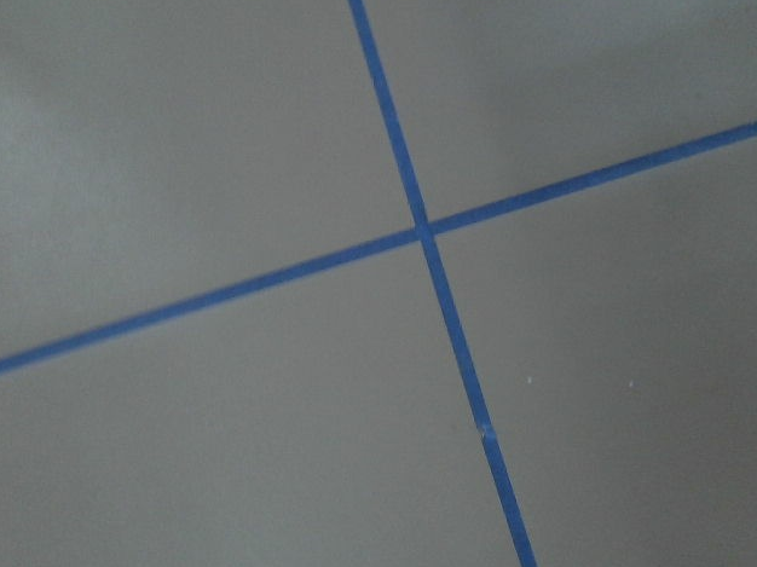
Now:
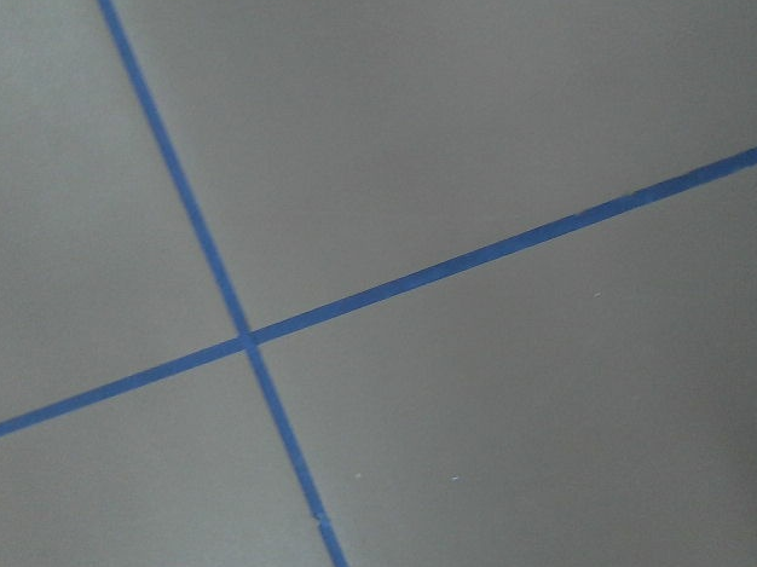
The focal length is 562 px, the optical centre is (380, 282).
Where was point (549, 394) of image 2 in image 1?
[723, 285]
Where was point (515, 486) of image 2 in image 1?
[690, 379]
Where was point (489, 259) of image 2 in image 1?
[666, 151]
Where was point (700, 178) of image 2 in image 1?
out of view
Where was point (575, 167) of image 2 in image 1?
[744, 75]
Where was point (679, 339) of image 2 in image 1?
out of view
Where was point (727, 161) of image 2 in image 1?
out of view
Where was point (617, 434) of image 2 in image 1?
out of view
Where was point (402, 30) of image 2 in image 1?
out of view
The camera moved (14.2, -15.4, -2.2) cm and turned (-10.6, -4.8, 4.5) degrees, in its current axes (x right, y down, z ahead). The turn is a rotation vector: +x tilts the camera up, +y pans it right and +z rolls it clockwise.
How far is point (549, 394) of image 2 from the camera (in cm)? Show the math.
Match in image 1: (723, 285)
Lens distortion: small
With the camera's turn undone = (723, 285) rotated by (10.6, 4.8, -4.5) degrees = (795, 146)
Disparity in y = 146 − 394 = -248 px
Pixels from centre = 146 − 282 = -136 px
Depth = (focal length × move down − pixels from centre × move ahead) ÷ disparity = (562 × (-15.4) − (-136) × (-2.2)) ÷ (-248) = (-8654.8 − 299.2) ÷ (-248) = -8954 ÷ (-248) = 36.1 cm
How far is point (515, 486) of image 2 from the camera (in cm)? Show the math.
Match in image 1: (690, 379)
Lens distortion: small
With the camera's turn undone = (690, 379) rotated by (10.6, 4.8, -4.5) degrees = (754, 249)
Disparity in x = 754 − 515 = 239 px
Pixels from centre = 754 − 380 = 374 px
Depth = (focal length × move right − pixels from centre × move ahead) ÷ disparity = (562 × 14.2 − 374 × (-2.2)) ÷ 239 = (7980.4 − (-822.8)) ÷ 239 = 8803.2 ÷ 239 = 36.8 cm
